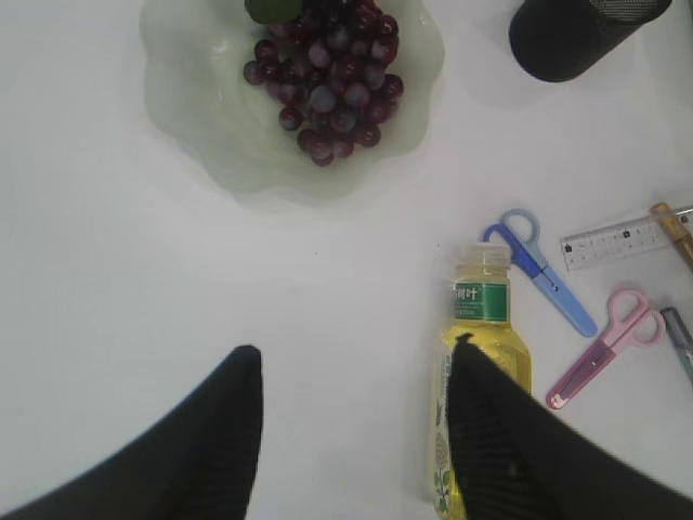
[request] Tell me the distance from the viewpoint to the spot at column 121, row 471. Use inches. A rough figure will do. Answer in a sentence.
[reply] Seen from the camera, the spot at column 121, row 471 lies at a depth of 3 in.
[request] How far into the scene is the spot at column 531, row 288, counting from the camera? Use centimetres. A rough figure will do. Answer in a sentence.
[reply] Measured from the camera, the spot at column 531, row 288 is 45 cm away.
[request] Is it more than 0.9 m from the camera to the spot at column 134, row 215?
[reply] nope
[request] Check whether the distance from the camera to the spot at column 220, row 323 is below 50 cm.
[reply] yep
